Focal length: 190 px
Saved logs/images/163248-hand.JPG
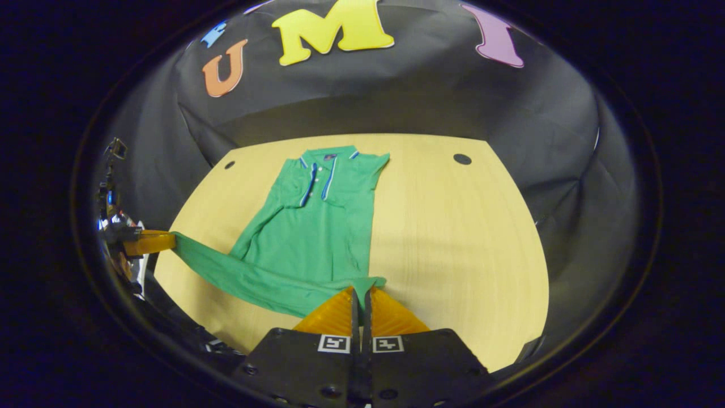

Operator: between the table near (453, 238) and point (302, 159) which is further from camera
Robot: point (302, 159)
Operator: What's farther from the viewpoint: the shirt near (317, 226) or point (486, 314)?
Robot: the shirt near (317, 226)
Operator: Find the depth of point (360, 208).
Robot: approximately 0.363 m
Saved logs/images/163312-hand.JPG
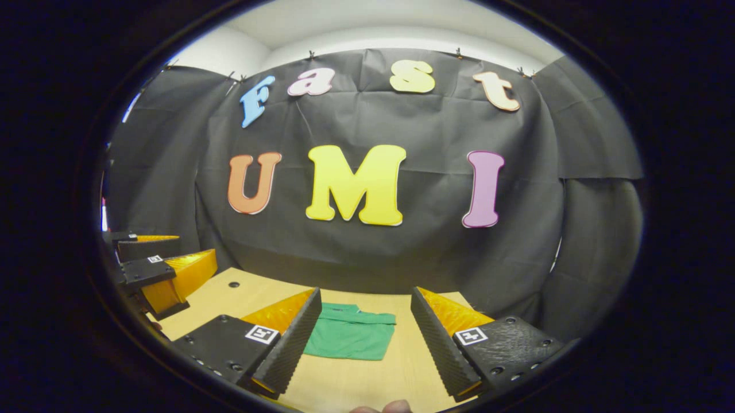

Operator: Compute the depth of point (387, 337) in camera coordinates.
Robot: approximately 0.429 m
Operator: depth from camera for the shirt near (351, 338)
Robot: approximately 0.413 m
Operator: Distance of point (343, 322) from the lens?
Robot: approximately 0.490 m
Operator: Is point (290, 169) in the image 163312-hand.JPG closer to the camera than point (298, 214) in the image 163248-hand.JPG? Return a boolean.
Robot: false
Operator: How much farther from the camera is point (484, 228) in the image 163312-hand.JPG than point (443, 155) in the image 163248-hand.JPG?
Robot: 0.115 m
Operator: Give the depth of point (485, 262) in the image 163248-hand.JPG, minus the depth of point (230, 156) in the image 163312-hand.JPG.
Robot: -0.442 m
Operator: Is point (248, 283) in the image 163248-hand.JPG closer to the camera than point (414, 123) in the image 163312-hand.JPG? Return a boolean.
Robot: true
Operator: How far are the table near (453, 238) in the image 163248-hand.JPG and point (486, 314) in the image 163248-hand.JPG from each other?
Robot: approximately 0.171 m
